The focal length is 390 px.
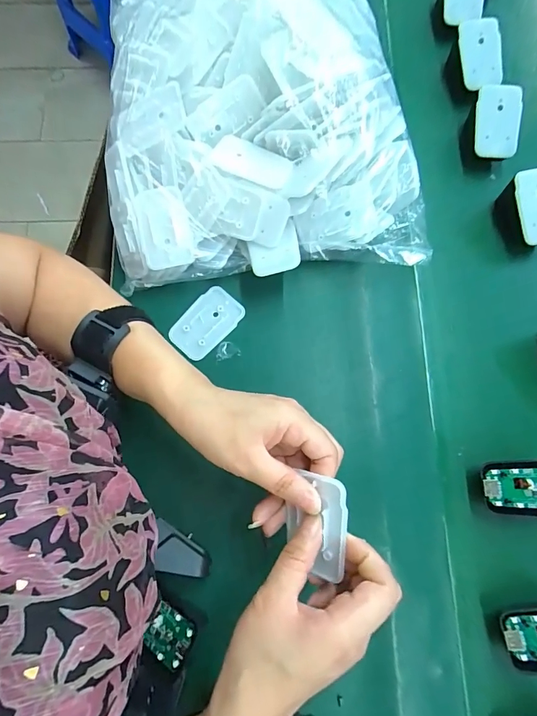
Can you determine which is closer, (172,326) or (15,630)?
(15,630)

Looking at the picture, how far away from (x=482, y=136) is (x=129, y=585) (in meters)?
0.46

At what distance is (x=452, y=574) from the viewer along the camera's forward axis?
0.32 meters

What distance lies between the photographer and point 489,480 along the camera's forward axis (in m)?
0.32

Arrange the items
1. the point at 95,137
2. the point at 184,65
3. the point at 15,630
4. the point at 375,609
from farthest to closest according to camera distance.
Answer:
the point at 95,137 > the point at 184,65 > the point at 375,609 > the point at 15,630

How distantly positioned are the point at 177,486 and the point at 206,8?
396mm

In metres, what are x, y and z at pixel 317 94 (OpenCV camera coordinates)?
(0.038, -0.204, 0.300)

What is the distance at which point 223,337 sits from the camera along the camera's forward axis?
0.36 metres

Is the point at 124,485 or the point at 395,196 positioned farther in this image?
the point at 395,196

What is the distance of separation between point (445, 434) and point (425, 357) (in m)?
0.07

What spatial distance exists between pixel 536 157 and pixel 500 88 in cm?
7.4

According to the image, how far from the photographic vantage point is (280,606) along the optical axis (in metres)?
0.22

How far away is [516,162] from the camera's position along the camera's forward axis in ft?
1.25

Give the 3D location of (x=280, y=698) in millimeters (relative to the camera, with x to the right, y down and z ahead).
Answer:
(6, 177, 201)

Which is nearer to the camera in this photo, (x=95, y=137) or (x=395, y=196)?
(x=395, y=196)

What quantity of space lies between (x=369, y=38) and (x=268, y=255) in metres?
0.21

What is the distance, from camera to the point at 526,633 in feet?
0.96

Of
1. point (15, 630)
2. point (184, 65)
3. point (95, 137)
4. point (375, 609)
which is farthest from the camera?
point (95, 137)

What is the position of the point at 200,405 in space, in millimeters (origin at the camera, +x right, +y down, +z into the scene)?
(-44, 30, 248)

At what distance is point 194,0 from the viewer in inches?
12.29

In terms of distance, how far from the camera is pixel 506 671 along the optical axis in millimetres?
307

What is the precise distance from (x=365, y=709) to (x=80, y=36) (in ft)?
5.22

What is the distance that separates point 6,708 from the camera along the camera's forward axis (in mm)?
151
